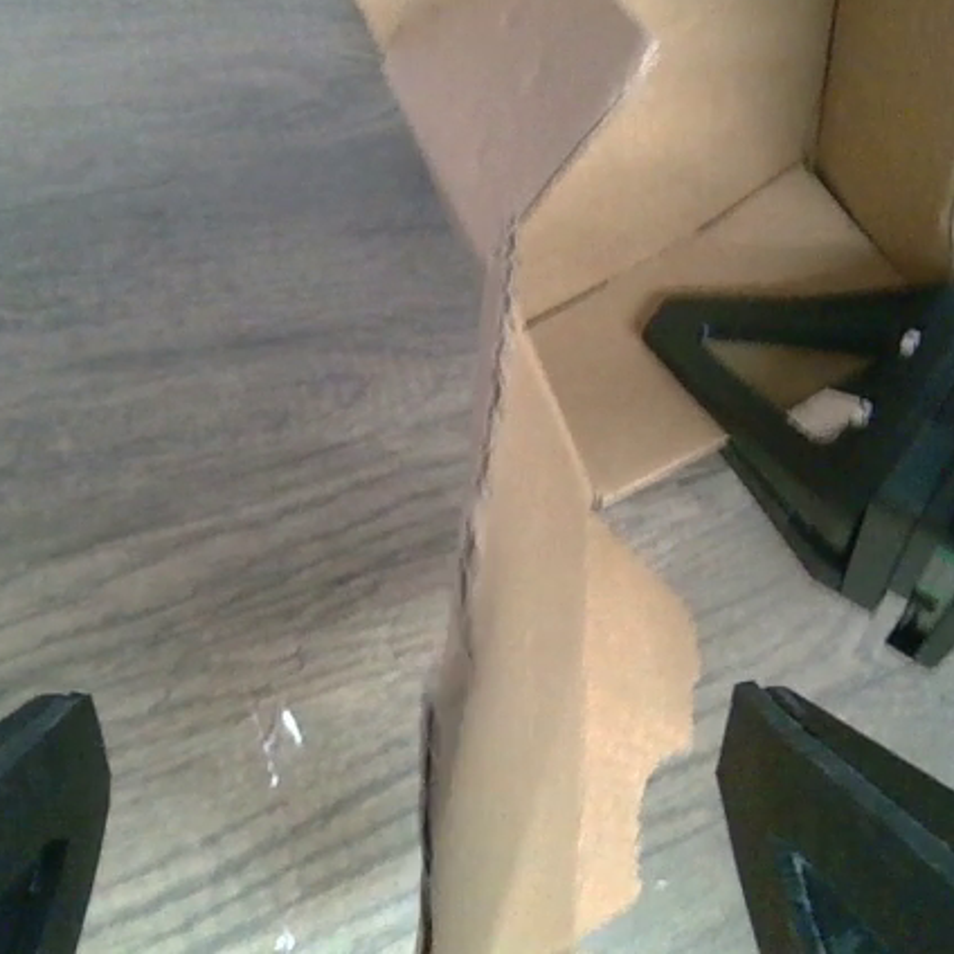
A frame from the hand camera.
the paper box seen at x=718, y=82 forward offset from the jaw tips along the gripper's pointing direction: 146 mm
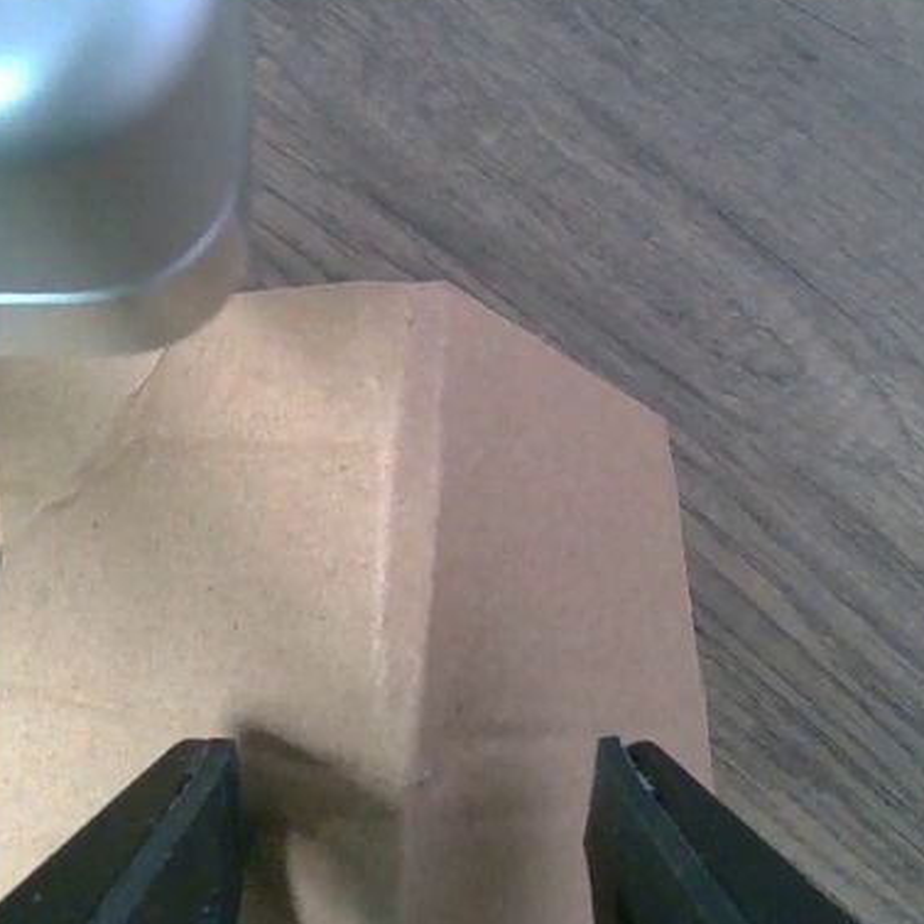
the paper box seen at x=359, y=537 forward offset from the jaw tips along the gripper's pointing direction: 7 mm
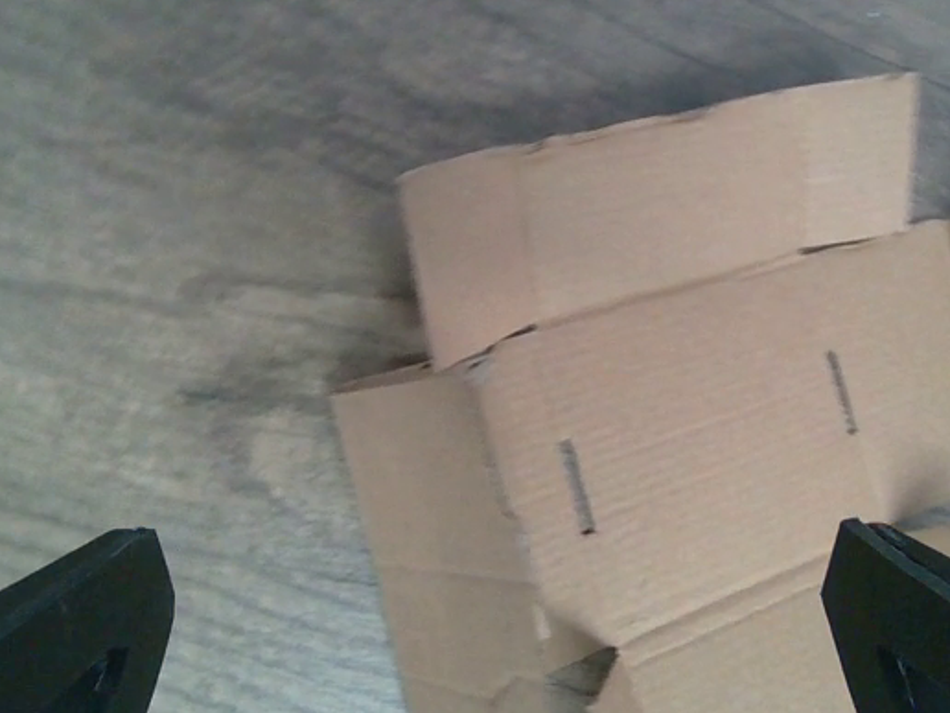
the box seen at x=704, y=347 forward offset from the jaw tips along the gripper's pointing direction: 143 mm
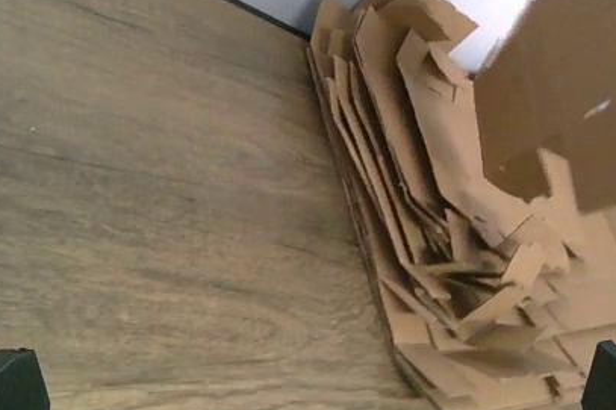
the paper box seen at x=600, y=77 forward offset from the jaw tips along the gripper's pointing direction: 276 mm
